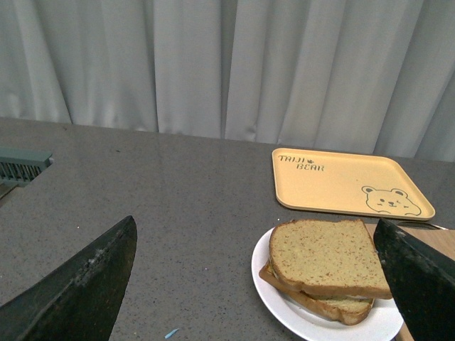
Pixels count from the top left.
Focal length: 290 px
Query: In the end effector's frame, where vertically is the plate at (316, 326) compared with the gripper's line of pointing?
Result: 24.7cm down
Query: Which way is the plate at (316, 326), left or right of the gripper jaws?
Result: right
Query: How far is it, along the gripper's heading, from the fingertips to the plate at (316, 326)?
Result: 11.5cm
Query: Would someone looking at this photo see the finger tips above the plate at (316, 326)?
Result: yes
